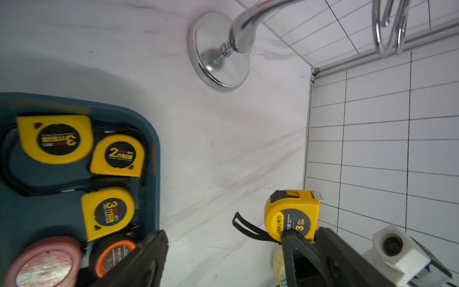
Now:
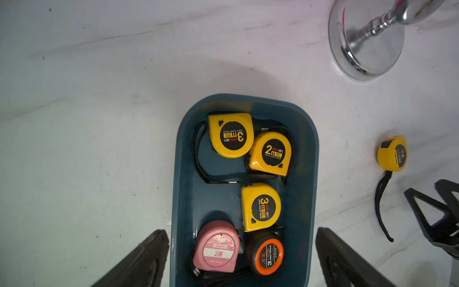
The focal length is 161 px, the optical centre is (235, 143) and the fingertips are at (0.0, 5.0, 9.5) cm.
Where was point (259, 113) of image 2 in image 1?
[101, 115]
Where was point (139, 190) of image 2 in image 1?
out of view
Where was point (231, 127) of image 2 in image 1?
[55, 130]
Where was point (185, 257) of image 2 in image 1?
out of view
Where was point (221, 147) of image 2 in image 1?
[40, 153]
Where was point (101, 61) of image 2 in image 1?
out of view
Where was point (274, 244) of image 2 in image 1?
[124, 245]
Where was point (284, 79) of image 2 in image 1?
[140, 83]
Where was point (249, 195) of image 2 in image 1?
[90, 202]
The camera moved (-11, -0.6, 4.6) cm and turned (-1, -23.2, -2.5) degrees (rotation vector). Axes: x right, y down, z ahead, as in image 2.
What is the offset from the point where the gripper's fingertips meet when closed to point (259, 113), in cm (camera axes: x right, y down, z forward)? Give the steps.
Match in image 1: (101, 115)
Lens distortion: small
Corrected for the turn = (101, 115) rotated by (1, 23.2, 2.5) degrees = (188, 114)
Disparity in x = 188 - 259 = -71 px
Pixels from centre = 188 - 235 = -47 px
Depth = (focal length * move right - pixels from centre * move ahead) / disparity = (161 * (-11) - (-47) * 4.6) / (-71) = (-1771 - (-216.2)) / (-71) = -1554.8 / (-71) = 21.9 cm
Right of the camera ≈ 3.2 cm
Down from the camera ≈ -3.9 cm
From the fingertips = (right, down, depth) - fingertips = (3.2, -3.9, 21.9) - (0.0, 5.0, 9.5) = (3.2, -8.9, 12.4) cm
Between the fingers? no
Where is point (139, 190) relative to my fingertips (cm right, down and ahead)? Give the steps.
Match in image 1: out of view, so can't triangulate
Depth ≈ 20.4 cm
Right of the camera ≈ -12.2 cm
Down from the camera ≈ 5.6 cm
From the fingertips = (right, down, depth) - fingertips = (-12.2, 5.6, 20.4) - (0.0, 5.0, 9.5) = (-12.2, 0.6, 10.9) cm
Between the fingers? no
